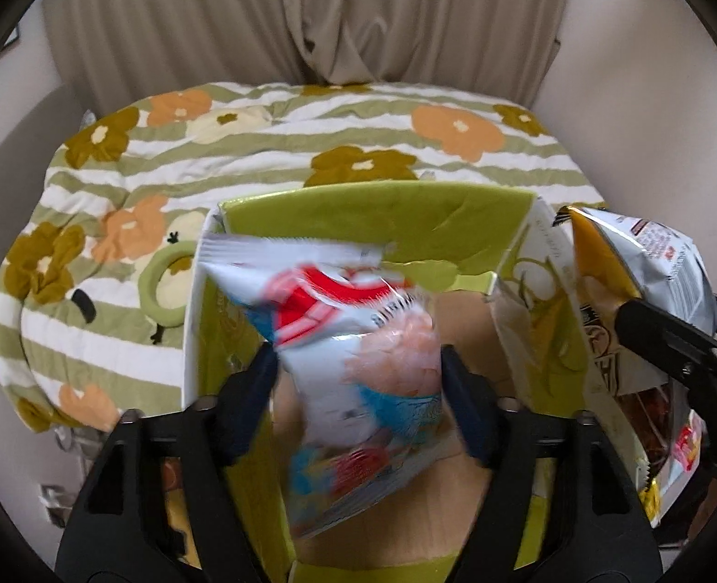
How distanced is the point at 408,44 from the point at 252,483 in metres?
1.303

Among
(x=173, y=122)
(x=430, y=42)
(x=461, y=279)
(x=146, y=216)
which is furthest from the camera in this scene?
(x=430, y=42)

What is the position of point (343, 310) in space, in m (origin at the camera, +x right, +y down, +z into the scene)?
(-0.005, 0.006, 0.090)

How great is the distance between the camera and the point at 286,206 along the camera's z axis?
16.5 cm

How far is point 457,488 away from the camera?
191 millimetres

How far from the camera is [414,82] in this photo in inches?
38.20

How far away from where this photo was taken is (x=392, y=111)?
2.315ft

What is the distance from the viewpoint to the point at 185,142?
60.4cm

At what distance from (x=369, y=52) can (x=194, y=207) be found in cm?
86.4

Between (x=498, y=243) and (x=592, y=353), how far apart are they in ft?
0.420

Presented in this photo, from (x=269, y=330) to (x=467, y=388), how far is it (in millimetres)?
72

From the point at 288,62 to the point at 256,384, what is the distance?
1229 mm

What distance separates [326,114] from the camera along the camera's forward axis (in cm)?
71.0

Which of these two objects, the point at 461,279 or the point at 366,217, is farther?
the point at 461,279

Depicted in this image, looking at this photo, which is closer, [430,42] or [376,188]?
[376,188]

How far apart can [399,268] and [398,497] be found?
0.646 ft

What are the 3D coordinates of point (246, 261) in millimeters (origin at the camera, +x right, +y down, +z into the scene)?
(-40, -11, 95)

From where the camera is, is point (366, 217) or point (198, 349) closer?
point (198, 349)

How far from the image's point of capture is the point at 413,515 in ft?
0.587

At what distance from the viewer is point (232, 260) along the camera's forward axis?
0.094m

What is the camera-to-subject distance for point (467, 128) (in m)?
0.702

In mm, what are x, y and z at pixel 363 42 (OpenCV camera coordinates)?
(19, -913, 742)

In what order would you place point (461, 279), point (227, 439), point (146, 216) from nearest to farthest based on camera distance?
point (227, 439) → point (461, 279) → point (146, 216)
